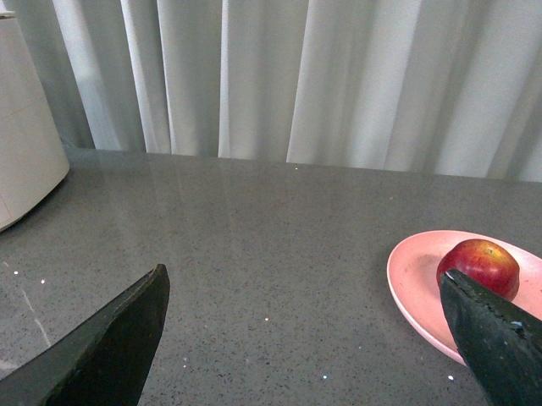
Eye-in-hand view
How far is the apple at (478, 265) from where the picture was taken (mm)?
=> 367
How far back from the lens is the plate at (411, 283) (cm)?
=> 42.8
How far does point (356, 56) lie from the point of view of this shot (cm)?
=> 62.3
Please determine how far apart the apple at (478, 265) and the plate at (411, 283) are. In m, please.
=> 0.086
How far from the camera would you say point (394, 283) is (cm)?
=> 40.6
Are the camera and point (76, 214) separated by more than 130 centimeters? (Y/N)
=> N
